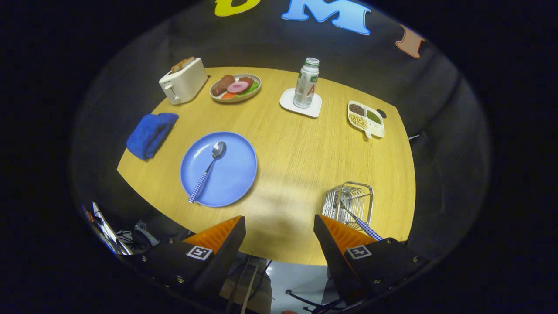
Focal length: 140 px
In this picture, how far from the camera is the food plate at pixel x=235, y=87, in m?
0.437 meters

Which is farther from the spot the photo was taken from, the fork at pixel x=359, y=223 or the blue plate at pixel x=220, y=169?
the blue plate

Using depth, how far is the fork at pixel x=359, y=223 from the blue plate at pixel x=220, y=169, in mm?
327 millimeters

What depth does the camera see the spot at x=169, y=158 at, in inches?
13.0 inches

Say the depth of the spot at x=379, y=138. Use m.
0.407 meters

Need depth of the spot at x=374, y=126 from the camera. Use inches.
16.0 inches

